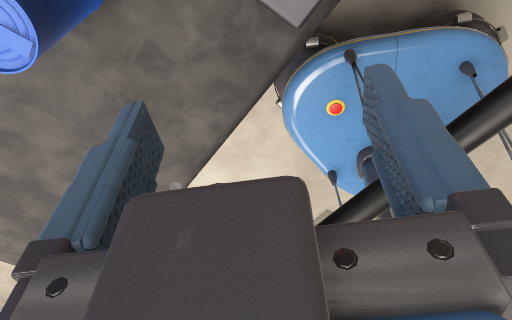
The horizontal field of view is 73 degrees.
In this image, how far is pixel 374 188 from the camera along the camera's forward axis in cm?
26.8

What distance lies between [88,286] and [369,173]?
925mm

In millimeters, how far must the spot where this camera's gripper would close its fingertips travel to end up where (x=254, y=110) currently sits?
1089

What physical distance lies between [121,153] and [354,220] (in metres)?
0.21

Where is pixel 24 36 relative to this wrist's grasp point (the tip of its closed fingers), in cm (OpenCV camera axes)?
(-15.5, -6.1, 7.6)

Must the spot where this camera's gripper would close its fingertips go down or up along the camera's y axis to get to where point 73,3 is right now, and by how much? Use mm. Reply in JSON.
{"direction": "up", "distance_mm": 101}

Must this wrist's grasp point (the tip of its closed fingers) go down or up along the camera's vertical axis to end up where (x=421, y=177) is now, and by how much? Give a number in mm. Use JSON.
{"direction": "down", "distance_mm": 27}

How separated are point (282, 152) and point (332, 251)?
129.2 cm

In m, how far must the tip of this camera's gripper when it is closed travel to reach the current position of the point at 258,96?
0.26

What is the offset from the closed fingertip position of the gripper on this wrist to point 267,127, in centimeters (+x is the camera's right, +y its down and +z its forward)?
(4.3, -9.8, 112.5)

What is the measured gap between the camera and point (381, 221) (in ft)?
0.24

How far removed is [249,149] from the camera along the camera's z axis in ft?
4.43

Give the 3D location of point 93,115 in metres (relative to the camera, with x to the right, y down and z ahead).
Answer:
(-0.199, -0.054, 0.424)

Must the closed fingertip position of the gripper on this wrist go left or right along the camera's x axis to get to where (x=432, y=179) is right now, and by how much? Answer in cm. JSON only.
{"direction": "right", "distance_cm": 4.7}

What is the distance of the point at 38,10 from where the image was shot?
23.1cm

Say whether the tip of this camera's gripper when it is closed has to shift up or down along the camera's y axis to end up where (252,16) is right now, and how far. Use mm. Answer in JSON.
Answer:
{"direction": "up", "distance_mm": 120}

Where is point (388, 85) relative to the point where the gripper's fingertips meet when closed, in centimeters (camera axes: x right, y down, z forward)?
(4.9, -0.5, -2.9)

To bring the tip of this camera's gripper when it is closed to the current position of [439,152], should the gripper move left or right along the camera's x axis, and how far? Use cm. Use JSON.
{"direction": "right", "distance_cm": 5.2}

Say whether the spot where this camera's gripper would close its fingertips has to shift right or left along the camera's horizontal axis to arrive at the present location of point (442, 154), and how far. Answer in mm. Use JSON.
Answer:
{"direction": "right", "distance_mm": 52}

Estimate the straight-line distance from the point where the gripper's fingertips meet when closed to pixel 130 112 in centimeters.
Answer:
5.4
